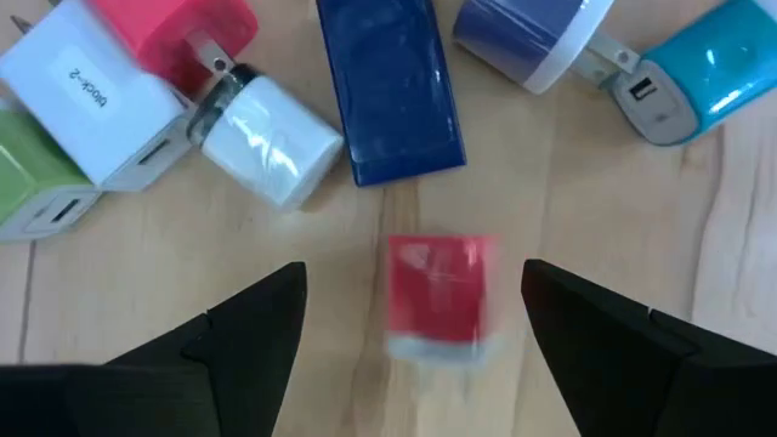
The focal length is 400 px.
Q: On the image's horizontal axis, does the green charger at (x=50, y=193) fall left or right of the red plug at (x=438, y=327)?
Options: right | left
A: left
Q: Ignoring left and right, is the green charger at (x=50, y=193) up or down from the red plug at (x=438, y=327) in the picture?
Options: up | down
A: up
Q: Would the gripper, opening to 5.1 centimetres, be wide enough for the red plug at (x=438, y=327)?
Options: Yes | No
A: Yes
